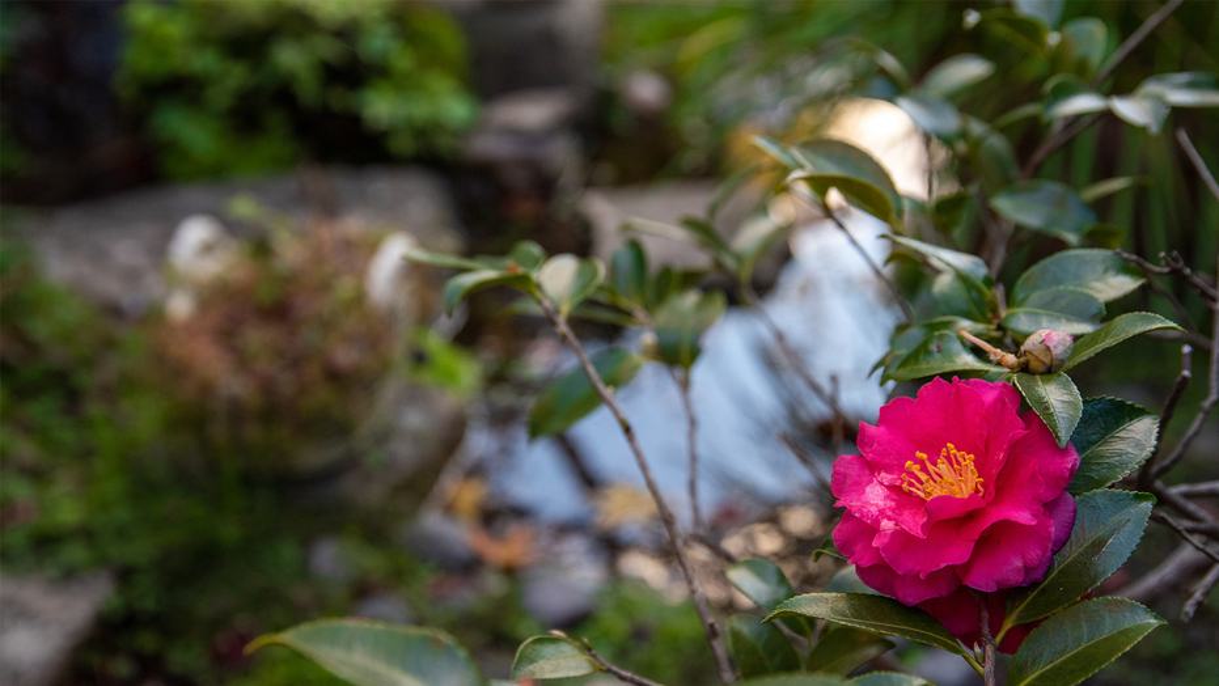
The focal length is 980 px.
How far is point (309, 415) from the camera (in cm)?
122.0
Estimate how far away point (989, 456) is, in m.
0.288
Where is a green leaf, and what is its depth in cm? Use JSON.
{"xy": [871, 617], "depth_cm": 28.1}
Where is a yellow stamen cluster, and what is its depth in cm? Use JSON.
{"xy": [943, 475], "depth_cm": 29.9}
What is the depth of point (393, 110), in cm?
217.5
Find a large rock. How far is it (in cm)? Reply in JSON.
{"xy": [153, 215], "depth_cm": 199.6}
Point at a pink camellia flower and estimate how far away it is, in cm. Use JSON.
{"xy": [955, 494], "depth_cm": 29.9}
